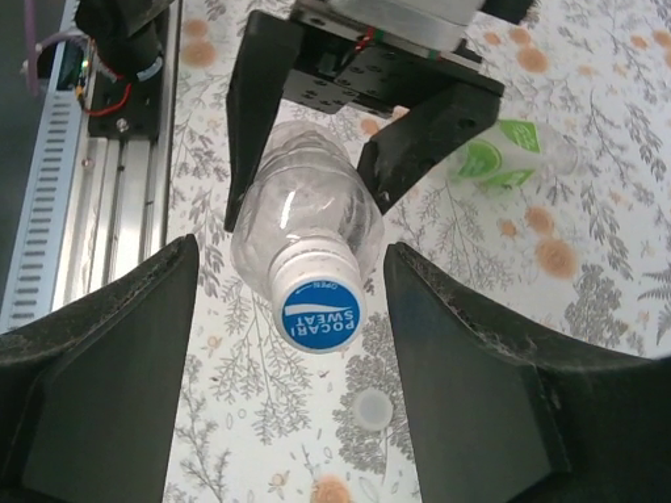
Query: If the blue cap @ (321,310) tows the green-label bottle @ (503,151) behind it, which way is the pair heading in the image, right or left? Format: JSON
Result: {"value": "left"}
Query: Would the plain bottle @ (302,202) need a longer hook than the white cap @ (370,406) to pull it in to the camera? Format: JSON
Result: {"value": "no"}
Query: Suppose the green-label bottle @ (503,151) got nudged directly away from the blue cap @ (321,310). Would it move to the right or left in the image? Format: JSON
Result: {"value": "right"}
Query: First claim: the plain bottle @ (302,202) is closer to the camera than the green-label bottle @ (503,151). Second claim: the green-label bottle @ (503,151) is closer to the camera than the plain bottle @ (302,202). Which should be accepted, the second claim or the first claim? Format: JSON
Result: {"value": "the first claim"}
